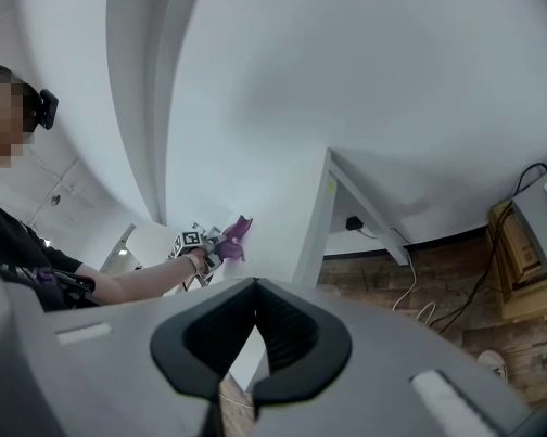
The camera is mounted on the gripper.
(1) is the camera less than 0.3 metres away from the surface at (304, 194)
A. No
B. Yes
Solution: A.
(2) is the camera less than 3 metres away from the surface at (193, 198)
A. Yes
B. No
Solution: A.
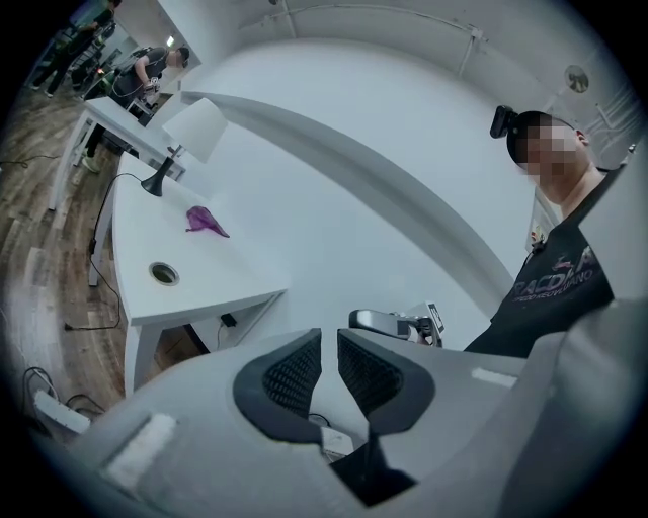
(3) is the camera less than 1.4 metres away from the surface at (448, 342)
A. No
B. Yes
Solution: B.
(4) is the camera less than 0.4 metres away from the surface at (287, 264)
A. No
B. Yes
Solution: A.
